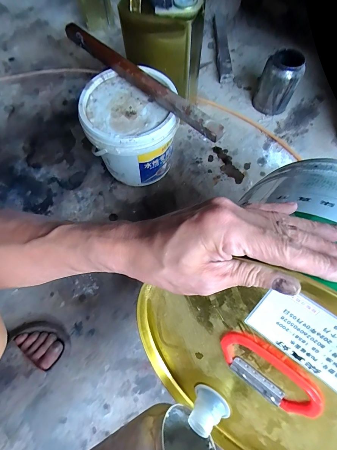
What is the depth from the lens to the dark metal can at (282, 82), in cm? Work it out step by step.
Opposite edges: (294, 49), (262, 113)
True span parallel to the image plane: about 19.5 cm
Apparent span = sqrt((294 - 262)^2 + (113 - 49)^2) = 72 px
Focal length: about 250 px
Distance from the camera = focal length * true span / apparent span = 250 * 19.5 / 72 = 67.7 cm
